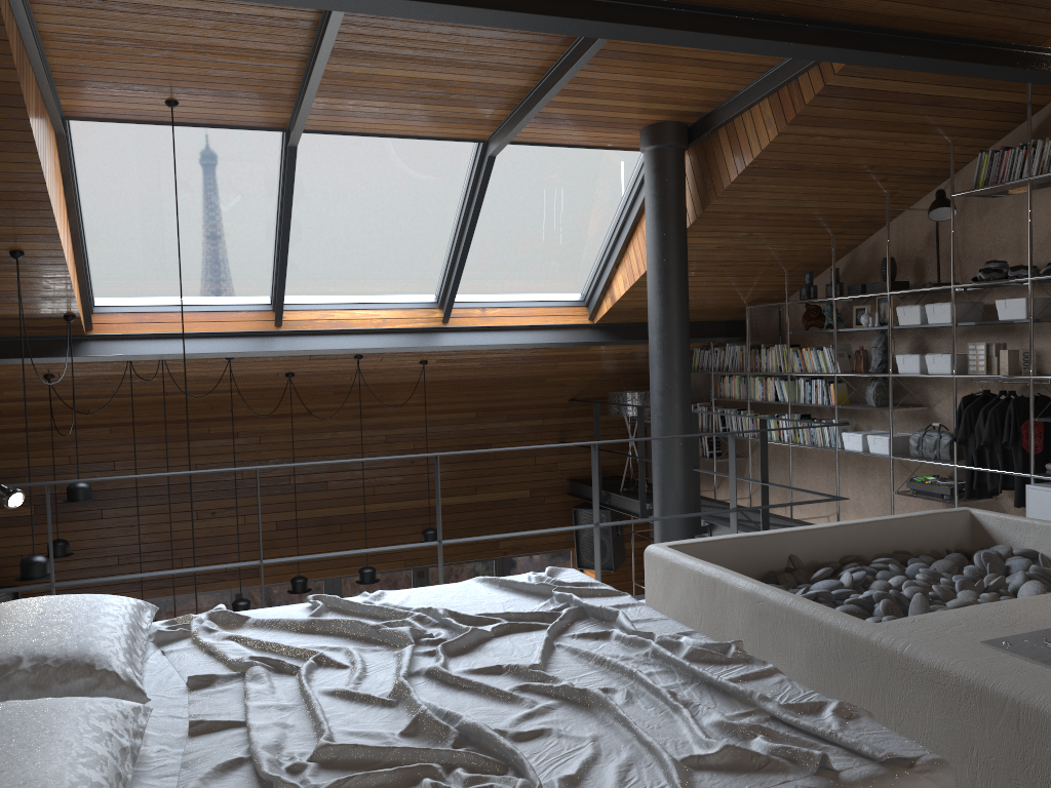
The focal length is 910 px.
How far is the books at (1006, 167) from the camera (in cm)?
554.6
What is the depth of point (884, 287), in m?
6.54
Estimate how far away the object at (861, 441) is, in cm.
683.8
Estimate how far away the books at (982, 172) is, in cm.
571.1
